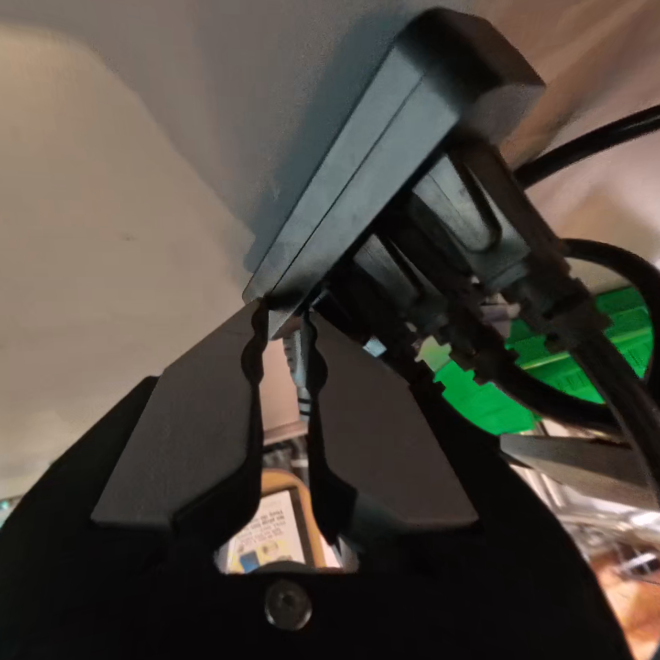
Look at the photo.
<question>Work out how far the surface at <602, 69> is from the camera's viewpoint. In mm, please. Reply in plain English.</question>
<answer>137 mm from the camera.</answer>
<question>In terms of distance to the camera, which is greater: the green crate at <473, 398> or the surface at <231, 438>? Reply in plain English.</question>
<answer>The green crate at <473, 398> is farther.</answer>
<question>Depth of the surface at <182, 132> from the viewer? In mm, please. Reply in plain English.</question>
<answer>The depth is 101 mm.</answer>
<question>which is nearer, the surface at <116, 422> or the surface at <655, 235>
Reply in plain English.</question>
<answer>Closer: the surface at <116, 422></answer>
